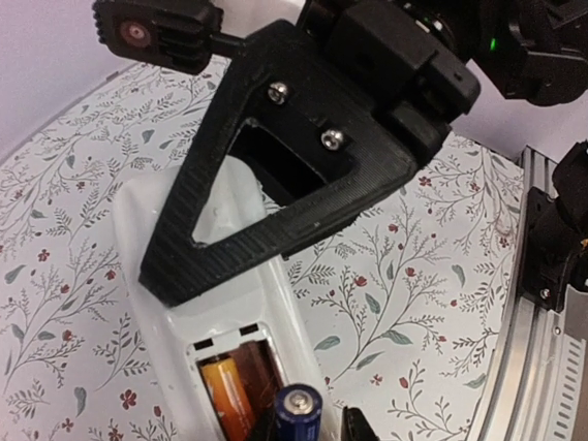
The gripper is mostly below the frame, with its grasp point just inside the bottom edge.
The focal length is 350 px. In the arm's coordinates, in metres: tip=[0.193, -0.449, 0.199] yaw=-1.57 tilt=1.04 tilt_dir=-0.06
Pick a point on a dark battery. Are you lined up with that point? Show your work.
Dark battery: pixel (298, 403)
Spot straight below the gripper: (311, 425)
Gap right in the picture ≈ -0.006 m
Gap up in the picture ≈ 0.003 m
Picture right, in the arm's axes = (cos(yaw), sin(yaw)) = (cos(-1.57), sin(-1.57)) = (0.001, -1.000)
Picture up, in the arm's axes = (-sin(yaw), cos(yaw)) = (1.000, 0.001)
Move = gap right × picture right + gap up × picture up = -0.006 × (0.001, -1.000) + 0.003 × (1.000, 0.001) = (0.003, 0.006) m
Target = tip + move = (0.193, -0.449) + (0.003, 0.006) = (0.196, -0.443) m
Length of the move = √(0.003² + 0.006²) = 0.007 m
Lined up (within 0.02 m)? 0.007 < 0.02, so yes
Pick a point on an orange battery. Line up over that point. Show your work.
Orange battery: pixel (222, 379)
Spot straight below the gripper: (311, 425)
Gap right in the picture ≈ -0.026 m
Gap up in the picture ≈ 0.011 m
Picture right, in the arm's axes = (cos(yaw), sin(yaw)) = (cos(-1.57), sin(-1.57)) = (0.001, -1.000)
Picture up, in the arm's axes = (-sin(yaw), cos(yaw)) = (1.000, 0.001)
Move = gap right × picture right + gap up × picture up = -0.026 × (0.001, -1.000) + 0.011 × (1.000, 0.001) = (0.011, 0.026) m
Target = tip + move = (0.193, -0.449) + (0.011, 0.026) = (0.204, -0.423) m
Length of the move = √(0.011² + 0.026²) = 0.028 m
Lined up already (within 0.02 m)? 0.028 ≥ 0.02, so no
